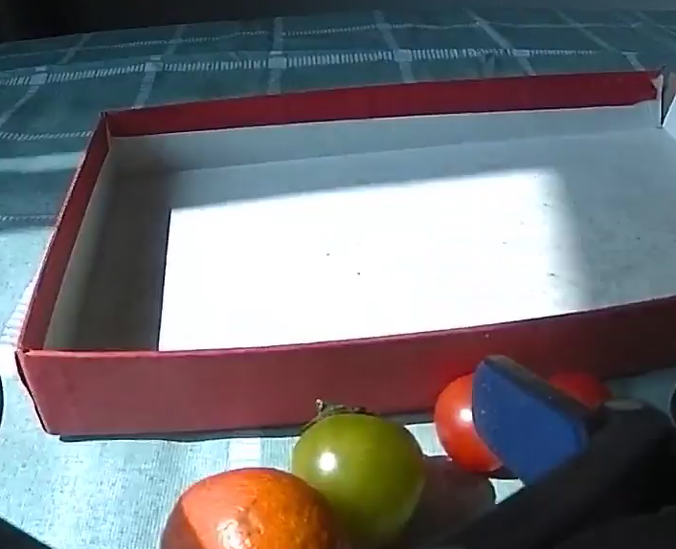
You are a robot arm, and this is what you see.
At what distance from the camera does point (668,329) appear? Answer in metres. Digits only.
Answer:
0.208
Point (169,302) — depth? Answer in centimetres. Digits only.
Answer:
25.8
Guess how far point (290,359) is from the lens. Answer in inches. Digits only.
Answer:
7.5
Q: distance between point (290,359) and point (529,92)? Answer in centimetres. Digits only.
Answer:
24.2
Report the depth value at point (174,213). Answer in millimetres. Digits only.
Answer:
313
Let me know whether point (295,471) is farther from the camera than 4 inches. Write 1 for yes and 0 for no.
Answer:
1
